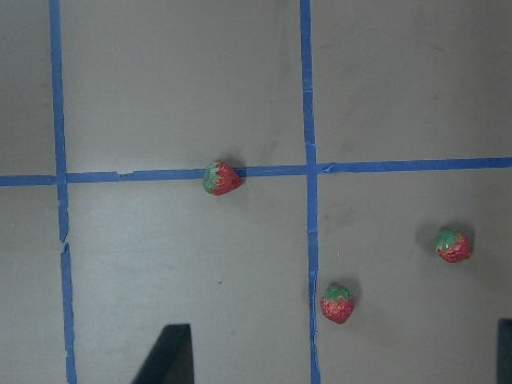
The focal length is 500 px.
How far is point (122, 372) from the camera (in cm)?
50.0
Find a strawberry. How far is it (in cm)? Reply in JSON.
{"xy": [337, 302], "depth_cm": 47.5}
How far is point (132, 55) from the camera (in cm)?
48.4
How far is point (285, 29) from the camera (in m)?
0.485
